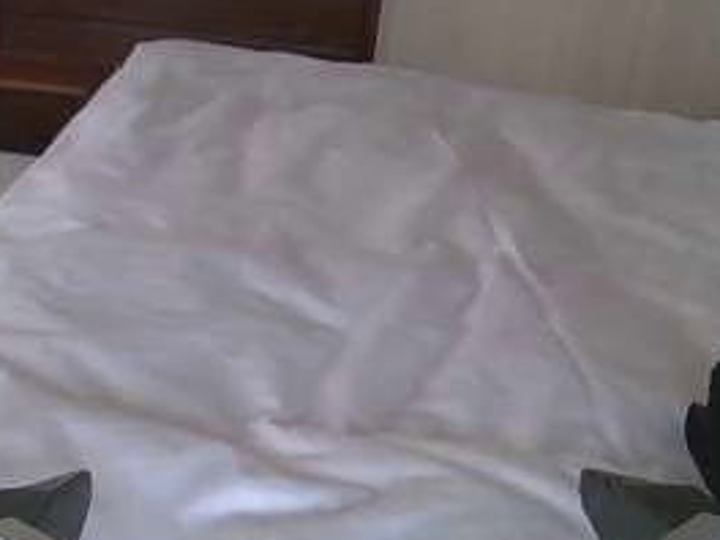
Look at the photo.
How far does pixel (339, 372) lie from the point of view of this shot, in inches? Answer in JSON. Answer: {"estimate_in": 24.2}
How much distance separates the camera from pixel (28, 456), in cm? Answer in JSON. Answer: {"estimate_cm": 45.1}
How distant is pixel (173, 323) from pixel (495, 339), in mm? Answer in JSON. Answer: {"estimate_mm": 199}
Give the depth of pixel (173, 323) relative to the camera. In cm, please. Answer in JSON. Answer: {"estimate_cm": 62.8}
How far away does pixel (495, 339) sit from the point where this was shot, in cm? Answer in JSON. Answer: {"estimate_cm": 67.8}
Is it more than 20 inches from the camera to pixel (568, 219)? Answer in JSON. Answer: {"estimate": true}
